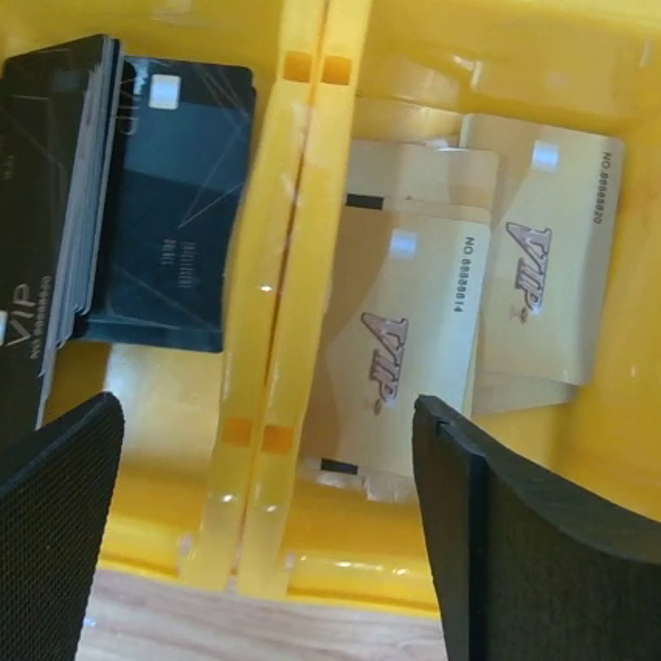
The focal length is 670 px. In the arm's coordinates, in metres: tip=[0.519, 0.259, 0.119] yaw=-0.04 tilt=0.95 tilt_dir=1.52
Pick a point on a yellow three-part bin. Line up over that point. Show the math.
Yellow three-part bin: at (461, 33)
Where the gripper would land: (267, 408)
Error right in the picture ≈ 0.051 m
Error up in the picture ≈ 0.101 m
Picture right, in the arm's axes = (cos(yaw), sin(yaw)) = (cos(-0.04), sin(-0.04)) = (0.999, -0.040)
Picture up, in the arm's axes = (-sin(yaw), cos(yaw)) = (0.040, 0.999)
Move = error right × picture right + error up × picture up = 0.051 × (0.999, -0.040) + 0.101 × (0.040, 0.999) = (0.055, 0.099) m
Goal = tip + move = (0.519, 0.259) + (0.055, 0.099) = (0.574, 0.358) m
Length of the move = √(0.055² + 0.099²) = 0.113 m
Lined up before the move (within 0.02 m)? 0.113 ≥ 0.02, so no
